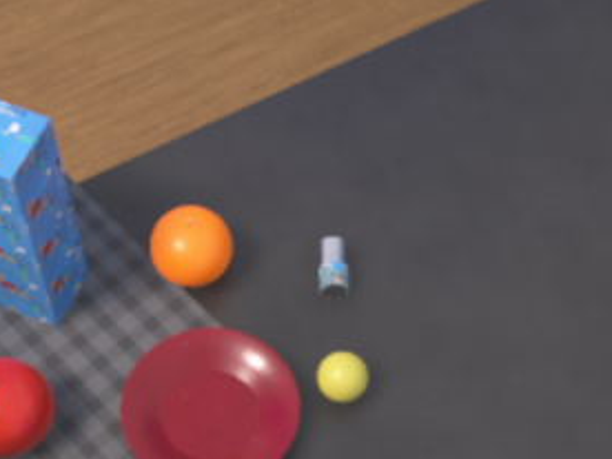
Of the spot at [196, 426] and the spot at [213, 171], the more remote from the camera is the spot at [213, 171].
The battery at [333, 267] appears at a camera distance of 100.8cm.
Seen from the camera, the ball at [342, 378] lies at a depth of 93.2cm.
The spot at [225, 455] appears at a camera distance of 92.7cm.
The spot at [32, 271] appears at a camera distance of 91.6cm.
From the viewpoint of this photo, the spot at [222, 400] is 95.4cm away.
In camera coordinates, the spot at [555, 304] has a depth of 102.7cm.
